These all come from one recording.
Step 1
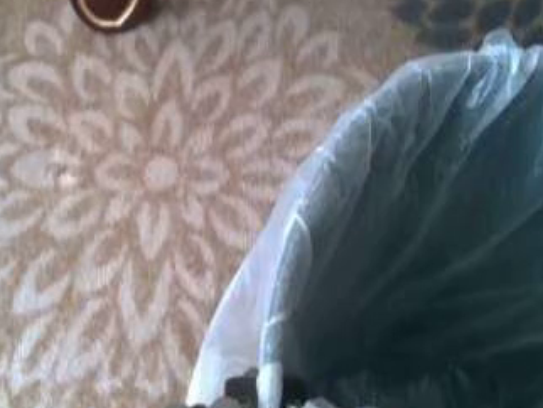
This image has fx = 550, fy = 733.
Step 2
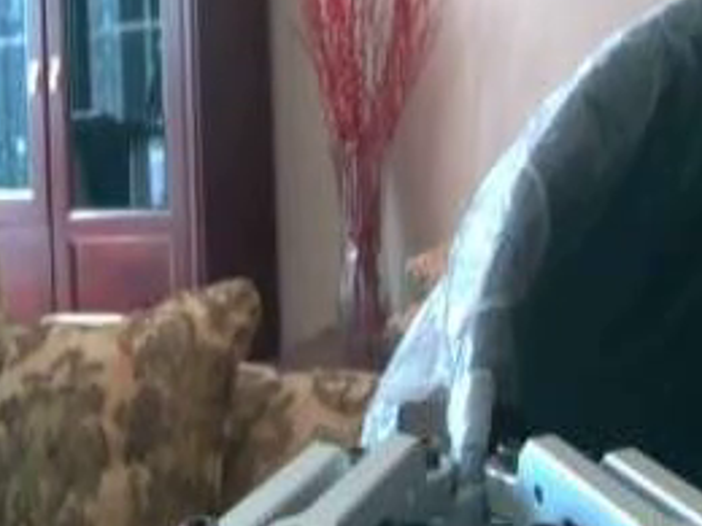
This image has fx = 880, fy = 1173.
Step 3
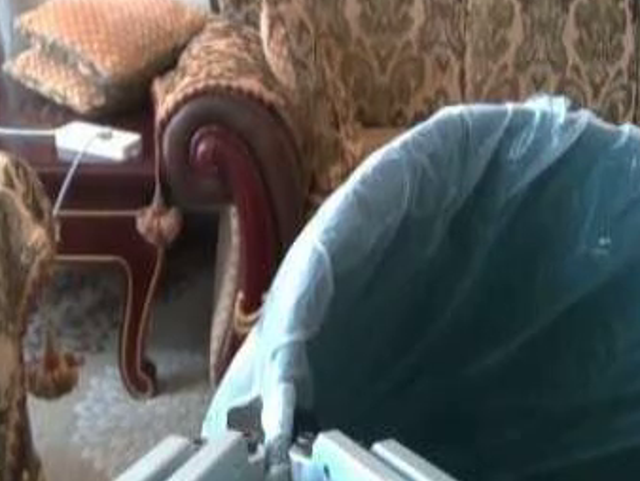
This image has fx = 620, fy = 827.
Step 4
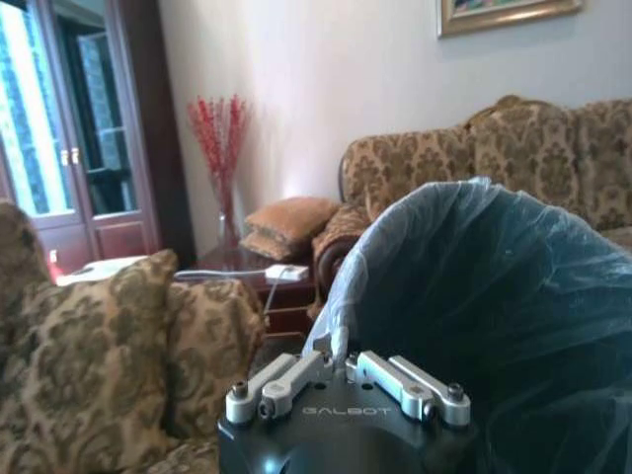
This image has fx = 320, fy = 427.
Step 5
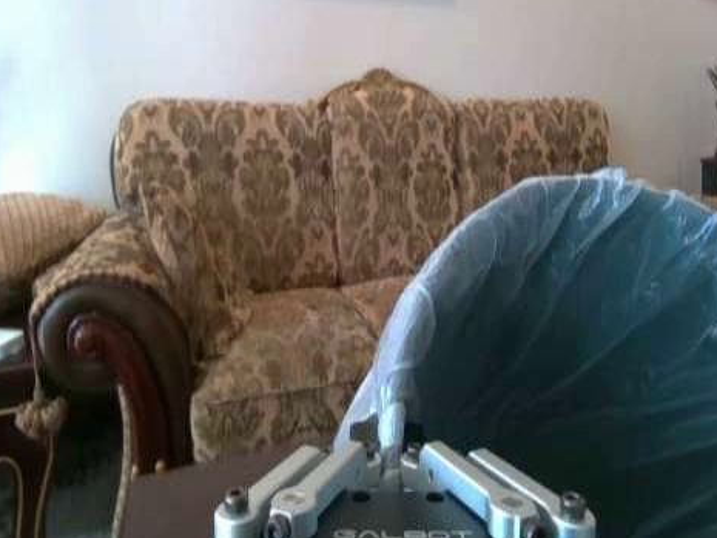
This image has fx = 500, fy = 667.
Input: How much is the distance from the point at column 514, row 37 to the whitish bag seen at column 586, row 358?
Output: approximately 236.9 cm
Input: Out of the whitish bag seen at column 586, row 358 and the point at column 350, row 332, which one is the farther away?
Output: the point at column 350, row 332
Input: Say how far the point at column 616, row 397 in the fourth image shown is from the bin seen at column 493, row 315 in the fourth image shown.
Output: approximately 7.6 cm
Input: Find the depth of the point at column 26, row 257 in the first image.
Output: approximately 48.3 cm
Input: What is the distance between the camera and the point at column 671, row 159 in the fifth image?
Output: approximately 277.1 cm
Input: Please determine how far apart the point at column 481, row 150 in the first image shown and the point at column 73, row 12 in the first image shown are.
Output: approximately 51.8 cm
